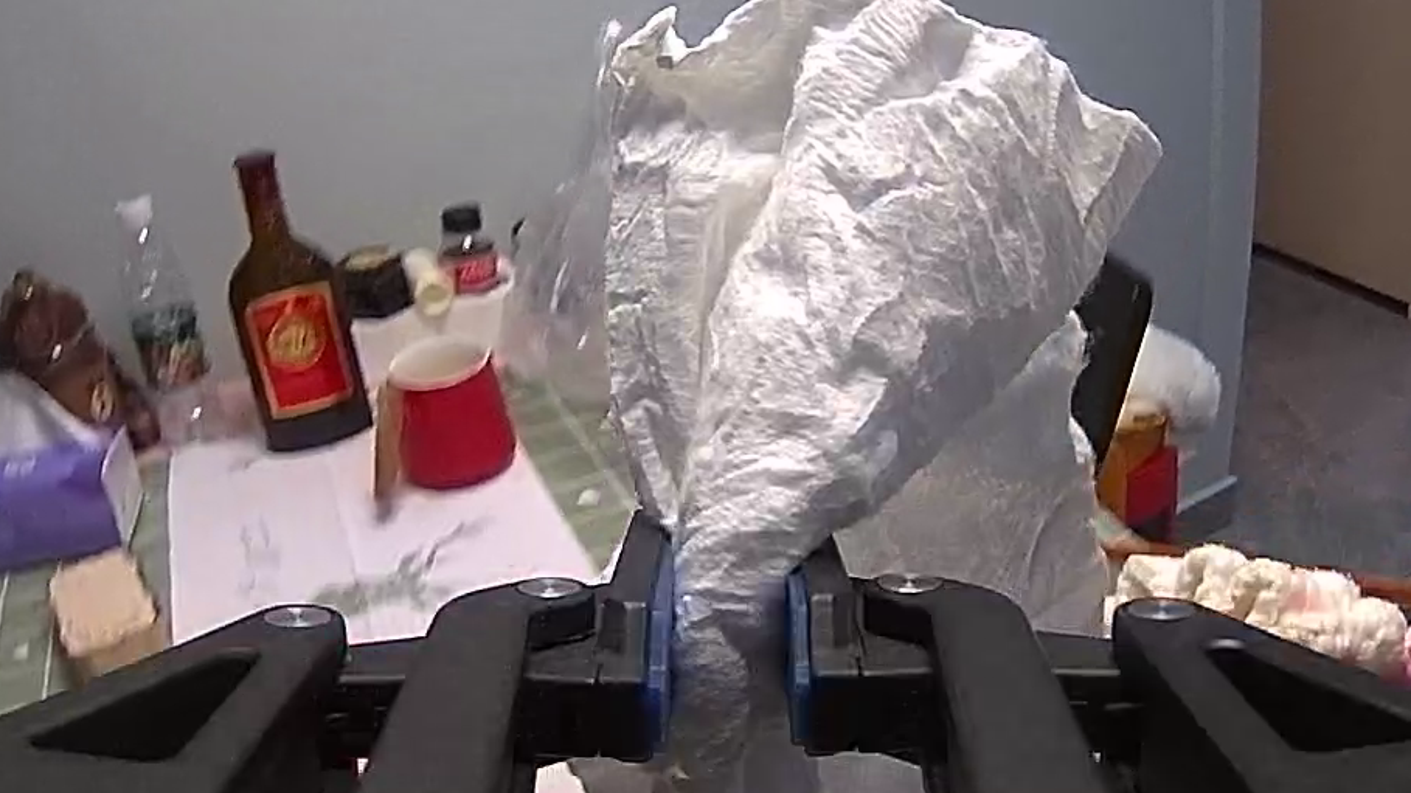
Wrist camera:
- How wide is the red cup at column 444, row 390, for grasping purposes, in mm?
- It measures about 81 millimetres.
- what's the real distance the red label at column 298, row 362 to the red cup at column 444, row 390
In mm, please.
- Approximately 165 millimetres.
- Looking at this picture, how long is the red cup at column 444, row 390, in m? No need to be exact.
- It's 0.12 metres long.
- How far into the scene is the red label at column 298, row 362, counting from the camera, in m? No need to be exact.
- I'd estimate 0.90 metres.
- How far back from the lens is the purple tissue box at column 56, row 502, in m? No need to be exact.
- Maybe 0.76 metres.
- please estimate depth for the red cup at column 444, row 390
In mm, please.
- Approximately 828 millimetres.
